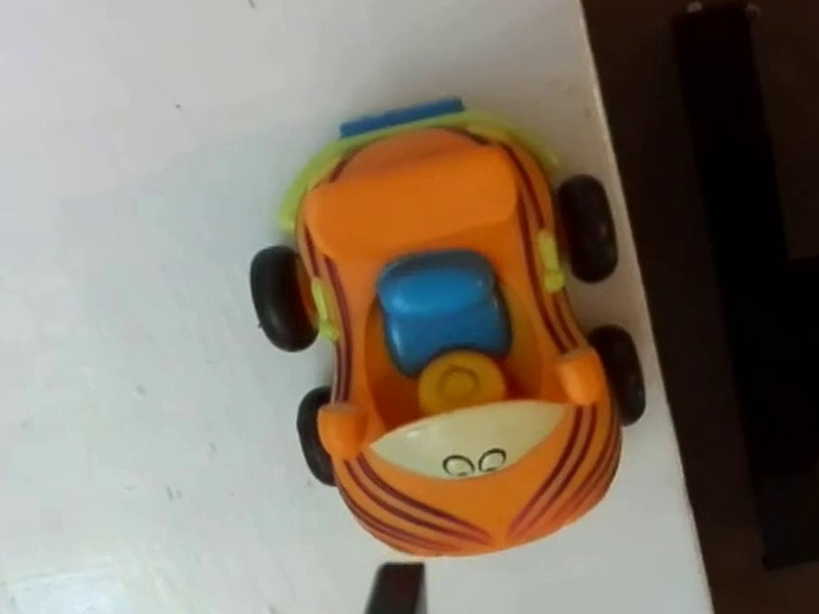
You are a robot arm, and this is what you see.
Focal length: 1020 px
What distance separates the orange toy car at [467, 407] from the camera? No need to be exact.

Approximately 24 centimeters.

